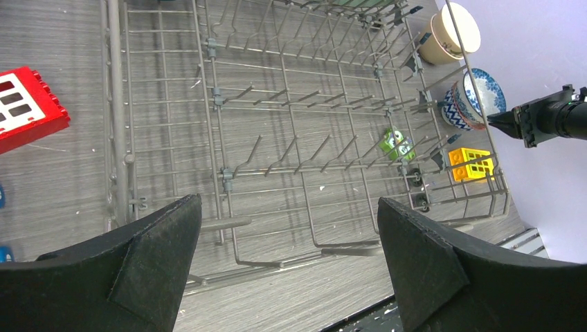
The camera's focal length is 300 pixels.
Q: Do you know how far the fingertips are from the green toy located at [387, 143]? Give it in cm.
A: 43.4
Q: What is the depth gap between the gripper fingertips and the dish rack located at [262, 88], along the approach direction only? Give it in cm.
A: 31.6
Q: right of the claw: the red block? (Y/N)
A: N
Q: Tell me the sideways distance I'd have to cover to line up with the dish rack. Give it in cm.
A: left by 4.7
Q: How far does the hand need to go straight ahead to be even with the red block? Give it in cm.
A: 15.1
